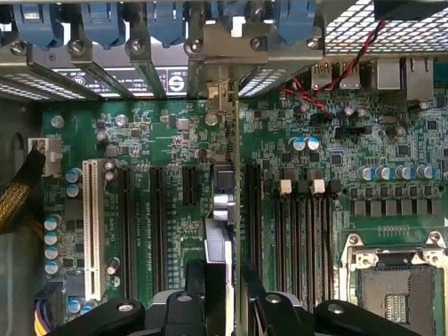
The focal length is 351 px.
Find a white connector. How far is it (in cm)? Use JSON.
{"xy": [93, 225], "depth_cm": 21.7}
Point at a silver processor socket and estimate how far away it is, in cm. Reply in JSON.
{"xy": [402, 288], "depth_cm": 23.0}
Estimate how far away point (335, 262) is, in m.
0.231
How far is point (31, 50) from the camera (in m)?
0.120
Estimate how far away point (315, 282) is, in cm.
22.9
